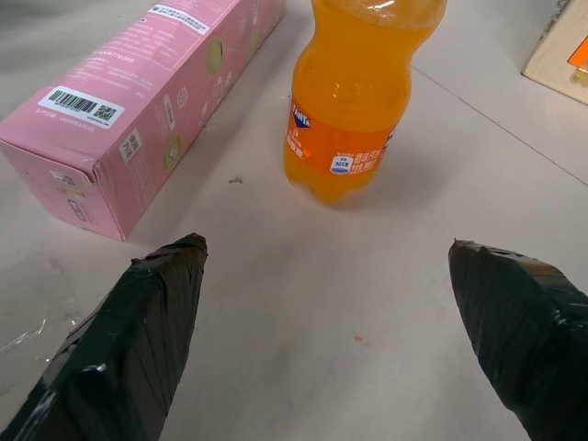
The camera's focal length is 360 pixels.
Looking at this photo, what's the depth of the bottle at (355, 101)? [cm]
15.7 cm
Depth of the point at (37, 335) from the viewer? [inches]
5.9 in
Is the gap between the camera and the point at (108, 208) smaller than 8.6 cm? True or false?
False
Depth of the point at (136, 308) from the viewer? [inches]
2.5 in
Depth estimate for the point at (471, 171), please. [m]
0.238 m
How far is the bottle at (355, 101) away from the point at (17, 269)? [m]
0.171 m
